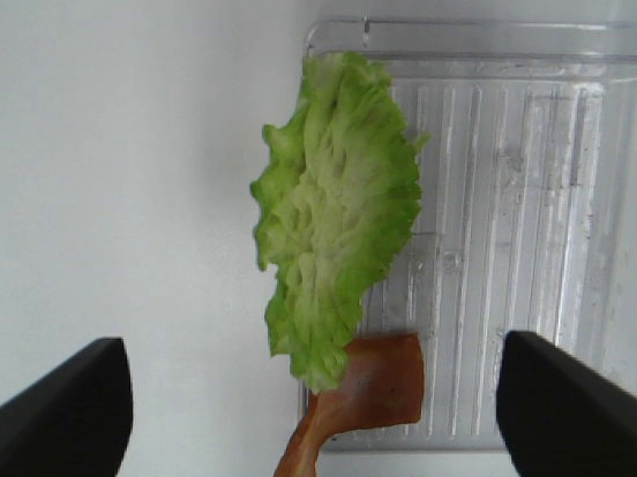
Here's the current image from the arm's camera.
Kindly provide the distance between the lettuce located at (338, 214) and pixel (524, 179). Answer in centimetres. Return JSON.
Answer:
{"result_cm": 9.0}
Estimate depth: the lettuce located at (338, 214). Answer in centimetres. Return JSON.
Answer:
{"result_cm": 21.1}
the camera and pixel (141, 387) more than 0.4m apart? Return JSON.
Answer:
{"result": false}
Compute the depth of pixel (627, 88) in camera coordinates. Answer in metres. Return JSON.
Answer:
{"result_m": 0.240}
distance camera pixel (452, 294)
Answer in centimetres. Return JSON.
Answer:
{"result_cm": 25.6}
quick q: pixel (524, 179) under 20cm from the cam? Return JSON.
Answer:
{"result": false}
